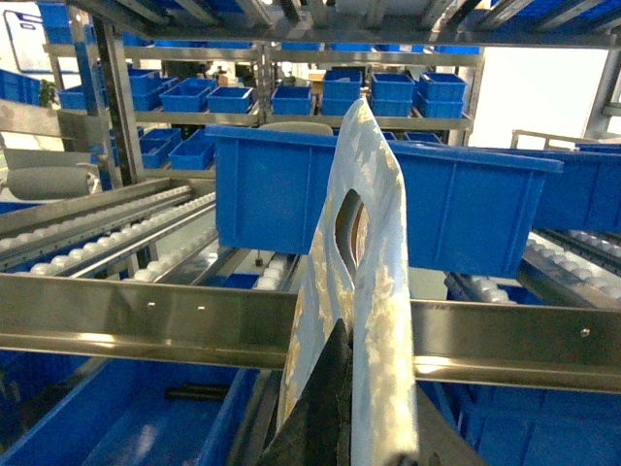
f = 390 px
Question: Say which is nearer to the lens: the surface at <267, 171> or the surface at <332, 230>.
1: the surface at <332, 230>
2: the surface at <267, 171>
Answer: 1

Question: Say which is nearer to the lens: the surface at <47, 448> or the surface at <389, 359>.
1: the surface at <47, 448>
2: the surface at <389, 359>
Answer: 2

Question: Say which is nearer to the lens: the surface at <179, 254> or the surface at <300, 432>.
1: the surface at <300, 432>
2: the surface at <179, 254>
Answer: 1

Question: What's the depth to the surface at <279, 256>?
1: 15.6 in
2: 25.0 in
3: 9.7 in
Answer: 2

